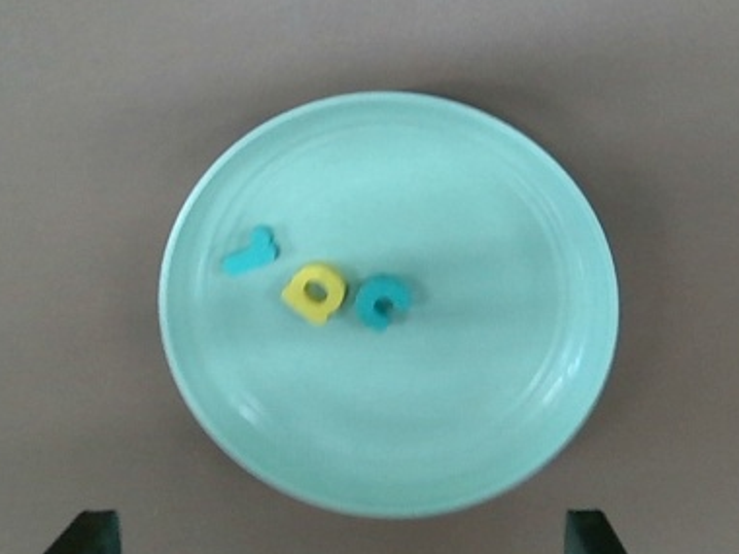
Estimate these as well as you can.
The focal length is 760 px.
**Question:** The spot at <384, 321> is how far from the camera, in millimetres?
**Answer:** Around 336 millimetres.

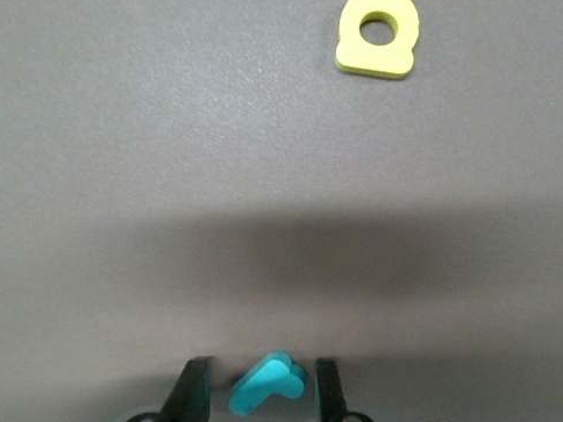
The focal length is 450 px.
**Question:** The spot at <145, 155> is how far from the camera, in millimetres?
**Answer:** Around 150 millimetres.

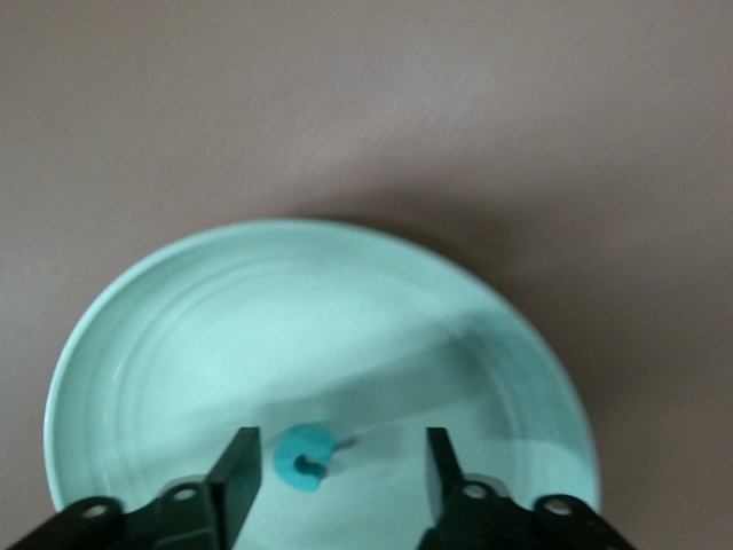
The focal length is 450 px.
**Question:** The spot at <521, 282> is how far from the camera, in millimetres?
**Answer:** Around 154 millimetres.

